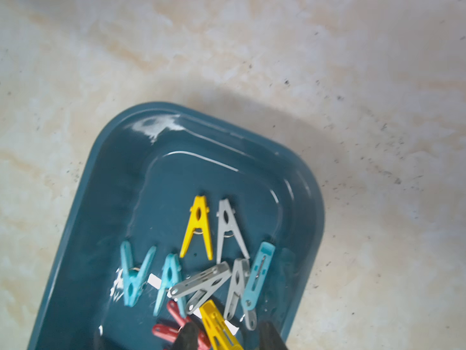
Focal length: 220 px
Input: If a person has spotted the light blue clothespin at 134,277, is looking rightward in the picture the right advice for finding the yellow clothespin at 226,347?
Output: Yes.
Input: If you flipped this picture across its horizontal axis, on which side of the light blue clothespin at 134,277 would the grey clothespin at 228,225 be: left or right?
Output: Right.
